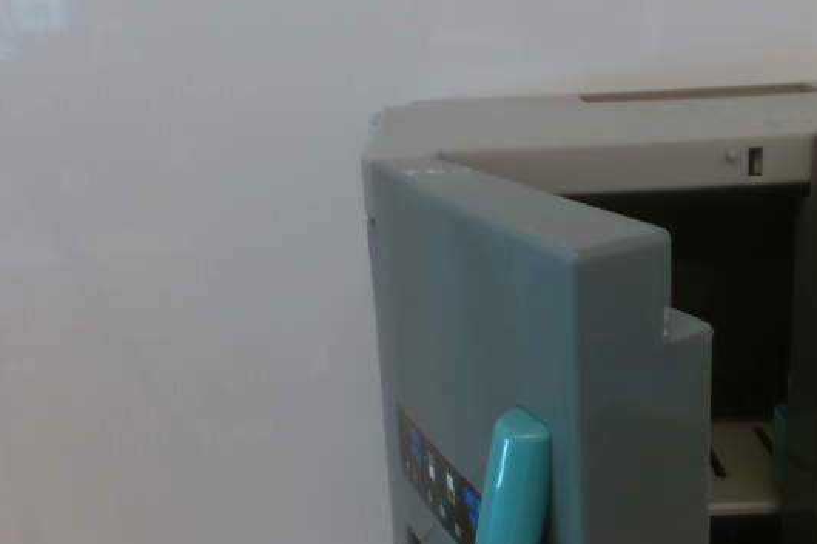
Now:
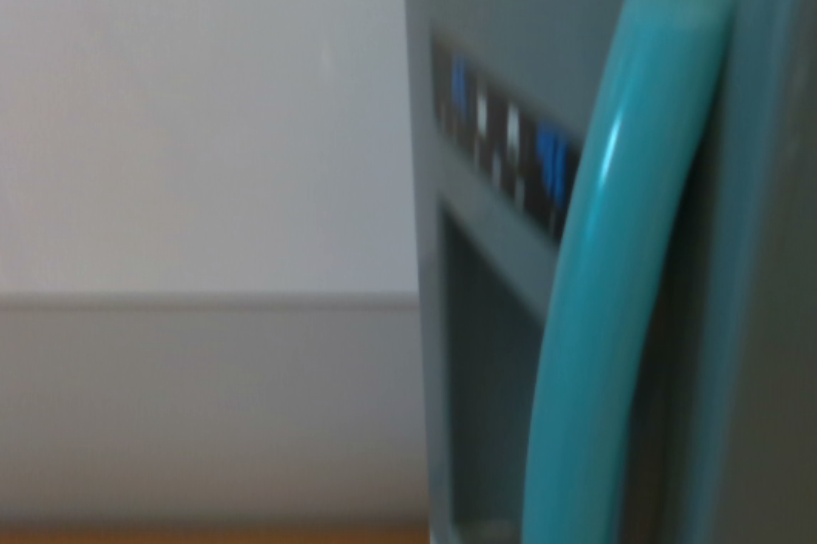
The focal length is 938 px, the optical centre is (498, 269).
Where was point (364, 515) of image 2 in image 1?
out of view
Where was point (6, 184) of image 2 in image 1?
[55, 509]
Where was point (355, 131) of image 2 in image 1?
[350, 445]
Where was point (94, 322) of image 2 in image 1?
out of view
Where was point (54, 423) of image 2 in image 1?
out of view
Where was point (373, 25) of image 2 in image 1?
[364, 360]
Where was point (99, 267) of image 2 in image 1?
out of view
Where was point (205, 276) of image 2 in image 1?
out of view
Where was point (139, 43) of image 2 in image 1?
[174, 388]
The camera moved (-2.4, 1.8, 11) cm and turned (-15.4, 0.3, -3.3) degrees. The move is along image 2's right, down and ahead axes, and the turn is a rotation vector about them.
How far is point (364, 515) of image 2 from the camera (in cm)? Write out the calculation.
In image 1: out of view, so can't triangulate
Depth ≈ 67.7 cm
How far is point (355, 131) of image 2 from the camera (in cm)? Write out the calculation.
In image 1: (350, 445)
Lens distortion: small
With the camera's turn undone = (350, 445) rotated by (15.4, -0.3, 3.3) degrees = (344, 182)
Disparity in y = 182 - 131 = 51 px
Pixels from centre = 182 - 269 = -87 px
Depth = (focal length · move down - pixels from centre · move ahead) / disparity = (938 · 1.8 - (-87) · 11) / 51 = (1688.4 - (-957)) / 51 = 2645.4 / 51 = 51.9 cm
